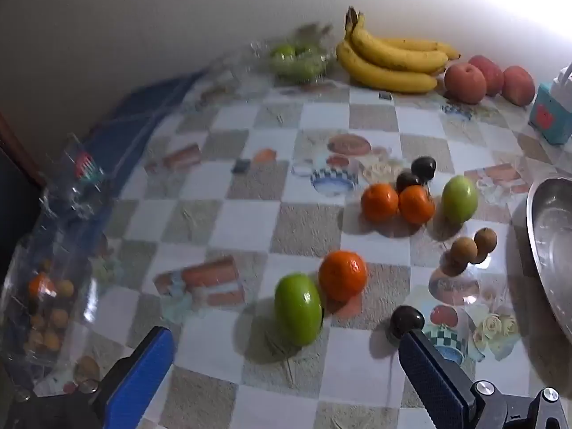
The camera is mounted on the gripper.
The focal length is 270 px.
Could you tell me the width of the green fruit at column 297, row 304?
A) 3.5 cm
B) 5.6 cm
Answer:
A)
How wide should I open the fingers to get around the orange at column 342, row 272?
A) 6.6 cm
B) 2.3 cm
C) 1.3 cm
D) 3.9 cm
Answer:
D)
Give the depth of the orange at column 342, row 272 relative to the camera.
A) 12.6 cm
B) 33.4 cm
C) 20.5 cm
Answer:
C)
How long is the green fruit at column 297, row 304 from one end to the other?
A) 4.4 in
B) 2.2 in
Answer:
B)
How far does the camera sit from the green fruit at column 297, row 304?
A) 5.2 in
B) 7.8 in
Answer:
B)
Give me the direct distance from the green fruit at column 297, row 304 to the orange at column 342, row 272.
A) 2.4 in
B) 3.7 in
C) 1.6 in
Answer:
C)
